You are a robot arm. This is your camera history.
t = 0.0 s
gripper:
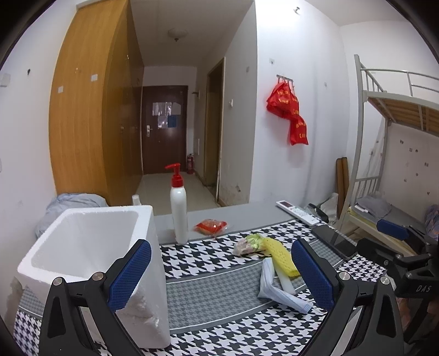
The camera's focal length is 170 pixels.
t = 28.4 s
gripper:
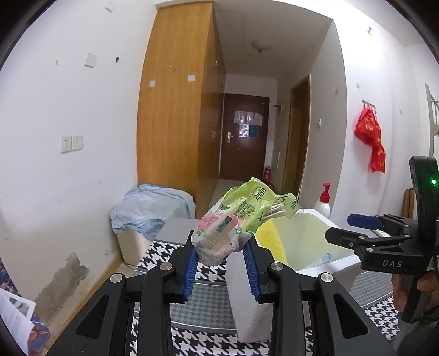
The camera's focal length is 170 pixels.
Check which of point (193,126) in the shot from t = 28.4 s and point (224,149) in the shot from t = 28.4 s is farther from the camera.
It's point (224,149) in the shot from t = 28.4 s.

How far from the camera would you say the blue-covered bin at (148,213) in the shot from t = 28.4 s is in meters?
Somewhere near 1.09 m.

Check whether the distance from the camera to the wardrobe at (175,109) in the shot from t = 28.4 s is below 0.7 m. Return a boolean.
False

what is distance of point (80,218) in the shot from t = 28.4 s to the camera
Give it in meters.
Maybe 0.76 m.

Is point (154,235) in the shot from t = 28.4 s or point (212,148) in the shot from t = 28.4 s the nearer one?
Point (154,235) in the shot from t = 28.4 s is nearer.

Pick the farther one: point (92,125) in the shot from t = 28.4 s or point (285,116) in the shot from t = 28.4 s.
That's point (285,116) in the shot from t = 28.4 s.

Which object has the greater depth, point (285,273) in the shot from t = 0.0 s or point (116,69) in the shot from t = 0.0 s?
Point (116,69) in the shot from t = 0.0 s, it's more distant.

